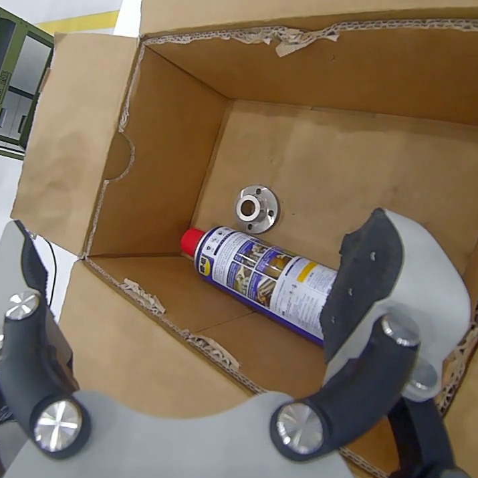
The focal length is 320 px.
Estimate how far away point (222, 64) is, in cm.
29.3
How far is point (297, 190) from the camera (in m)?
0.35
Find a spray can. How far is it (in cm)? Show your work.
Location: (287, 286)
Edges: (246, 303), (274, 246)
Size in the image = sqrt((274 - 246)^2 + (303 - 246)^2) = 64 px
Physical size ≈ 6.1 cm
Distance = focal length * physical size / size in the image = 320 * 6.1 / 64 = 30.5 cm
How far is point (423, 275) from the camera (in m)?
0.07
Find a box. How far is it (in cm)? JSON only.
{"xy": [352, 41], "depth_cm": 19.1}
